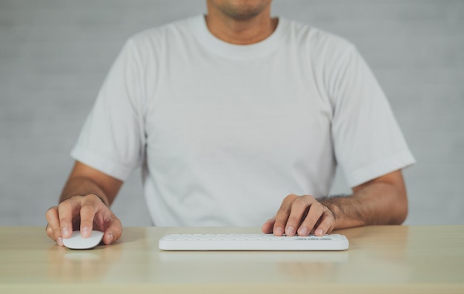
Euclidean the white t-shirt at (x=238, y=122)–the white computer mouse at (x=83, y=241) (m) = 0.6
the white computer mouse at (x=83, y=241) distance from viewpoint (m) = 1.4
